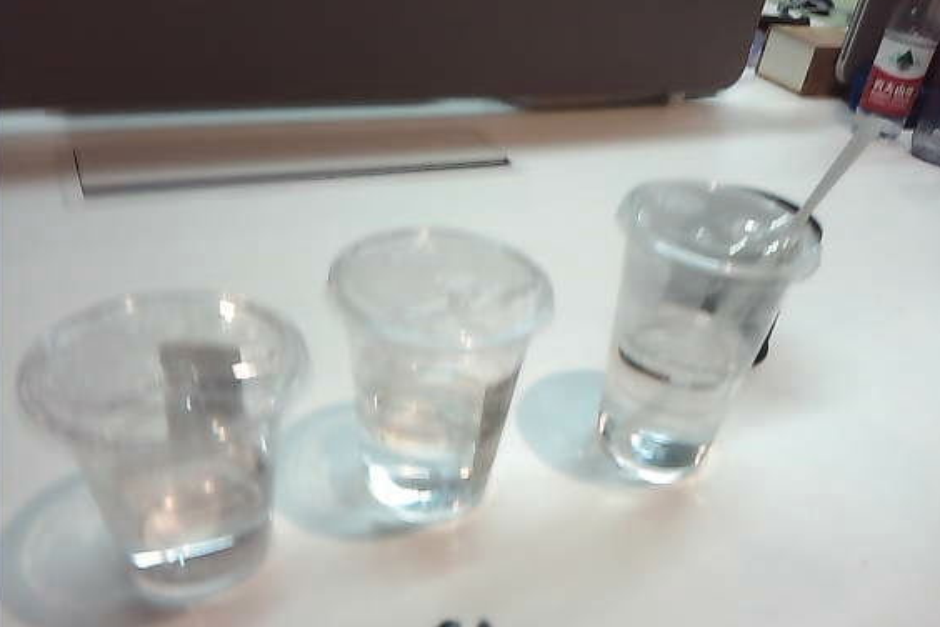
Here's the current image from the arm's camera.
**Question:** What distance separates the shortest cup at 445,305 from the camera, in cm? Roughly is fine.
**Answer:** Approximately 31 cm.

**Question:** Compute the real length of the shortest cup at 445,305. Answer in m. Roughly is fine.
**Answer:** Roughly 0.14 m at its longest.

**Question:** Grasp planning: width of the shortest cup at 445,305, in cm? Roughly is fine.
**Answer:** Around 7 cm across.

